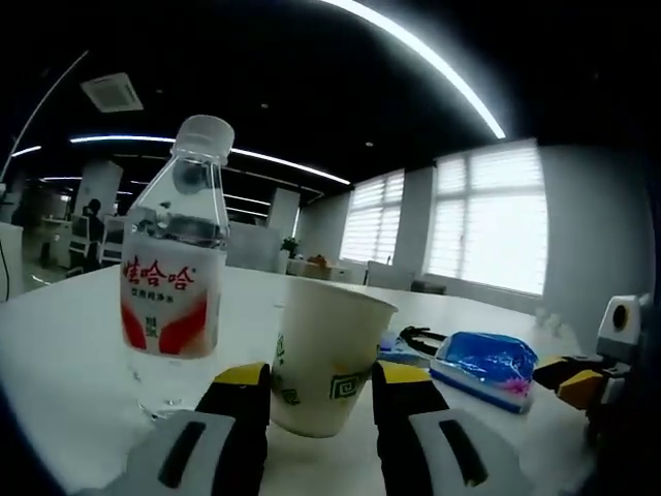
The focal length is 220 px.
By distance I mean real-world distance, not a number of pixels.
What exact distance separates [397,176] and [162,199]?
153.30 inches

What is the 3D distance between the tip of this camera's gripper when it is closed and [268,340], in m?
0.17

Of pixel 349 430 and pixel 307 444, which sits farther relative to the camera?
pixel 349 430

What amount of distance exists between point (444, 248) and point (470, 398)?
2.65m

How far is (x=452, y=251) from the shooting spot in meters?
2.32

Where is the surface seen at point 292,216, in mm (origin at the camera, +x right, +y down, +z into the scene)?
(-911, -1239, 5742)

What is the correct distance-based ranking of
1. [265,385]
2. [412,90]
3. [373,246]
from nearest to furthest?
[265,385] → [412,90] → [373,246]

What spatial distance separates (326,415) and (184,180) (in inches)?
5.13

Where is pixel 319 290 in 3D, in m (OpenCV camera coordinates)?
(-0.003, 0.012, 0.090)

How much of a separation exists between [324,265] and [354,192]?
203.3 cm

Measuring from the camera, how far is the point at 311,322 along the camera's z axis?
90 millimetres

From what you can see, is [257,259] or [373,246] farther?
[373,246]

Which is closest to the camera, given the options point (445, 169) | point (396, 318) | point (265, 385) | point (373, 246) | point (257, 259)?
point (265, 385)

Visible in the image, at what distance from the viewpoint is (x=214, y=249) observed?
8.1 cm

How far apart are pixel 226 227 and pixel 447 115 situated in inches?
117.81

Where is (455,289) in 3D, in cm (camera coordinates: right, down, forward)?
(147.9, 30.9, 218.1)

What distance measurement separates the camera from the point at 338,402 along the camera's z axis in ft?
0.31

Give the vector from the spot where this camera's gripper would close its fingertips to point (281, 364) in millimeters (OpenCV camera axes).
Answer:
(-20, -1, -27)

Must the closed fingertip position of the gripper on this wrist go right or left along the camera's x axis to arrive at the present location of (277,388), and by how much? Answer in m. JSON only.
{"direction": "left", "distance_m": 0.023}

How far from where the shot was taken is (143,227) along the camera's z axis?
0.06 meters

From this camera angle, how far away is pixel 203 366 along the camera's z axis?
0.08m

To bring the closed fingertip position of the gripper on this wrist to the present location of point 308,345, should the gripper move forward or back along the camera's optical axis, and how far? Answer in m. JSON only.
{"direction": "back", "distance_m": 0.034}

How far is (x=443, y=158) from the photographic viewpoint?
8.378 feet

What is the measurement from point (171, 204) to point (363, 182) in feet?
15.40

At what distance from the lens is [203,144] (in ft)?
0.25

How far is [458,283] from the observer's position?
2171 millimetres
